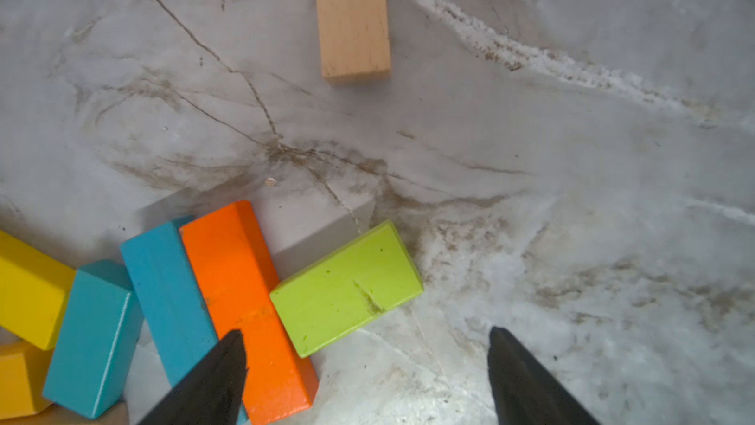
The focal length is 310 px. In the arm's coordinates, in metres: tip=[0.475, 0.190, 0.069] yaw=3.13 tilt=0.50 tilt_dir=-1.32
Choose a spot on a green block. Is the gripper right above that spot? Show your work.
Green block: at (364, 280)
Going straight down, the gripper lands at: (382, 300)
Gap right in the picture ~ -0.008 m
Gap up in the picture ~ 0.008 m
Picture right, in the arm's axes = (cos(yaw), sin(yaw)) = (cos(3.13), sin(3.13)) = (-1.000, 0.012)
Picture up, in the arm's axes = (-sin(yaw), cos(yaw)) = (-0.012, -1.000)
Move = gap right * picture right + gap up * picture up = -0.008 * (-1.000, 0.012) + 0.008 * (-0.012, -1.000) = (0.008, -0.008) m
Goal = tip + move = (0.475, 0.190) + (0.008, -0.008) = (0.483, 0.182) m
Distance to move = sqrt(0.008**2 + (-0.008)**2) = 0.011 m
Lined up (within 0.02 m)? 0.011 < 0.02, so yes
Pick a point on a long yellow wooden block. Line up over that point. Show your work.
Long yellow wooden block: at (30, 280)
Going straight down, the gripper lands at: (382, 300)
Gap right in the picture ~ -0.164 m
Gap up in the picture ~ 0.001 m
Picture right, in the arm's axes = (cos(yaw), sin(yaw)) = (cos(3.13), sin(3.13)) = (-1.000, 0.012)
Picture up, in the arm's axes = (-sin(yaw), cos(yaw)) = (-0.012, -1.000)
Move = gap right * picture right + gap up * picture up = -0.164 * (-1.000, 0.012) + 0.001 * (-0.012, -1.000) = (0.164, -0.003) m
Goal = tip + move = (0.475, 0.190) + (0.164, -0.003) = (0.639, 0.187) m
Distance to move = sqrt(0.164**2 + (-0.003)**2) = 0.164 m
Already lined up (within 0.02 m)? 0.164 >= 0.02, so no
